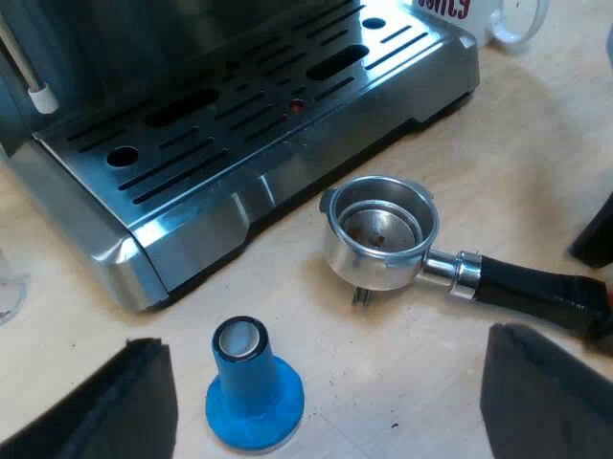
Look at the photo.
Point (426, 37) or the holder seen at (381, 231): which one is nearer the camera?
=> the holder seen at (381, 231)
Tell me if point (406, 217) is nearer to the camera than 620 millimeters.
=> yes
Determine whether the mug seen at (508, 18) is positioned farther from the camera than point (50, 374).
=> yes
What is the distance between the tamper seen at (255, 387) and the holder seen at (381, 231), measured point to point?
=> 115 millimeters
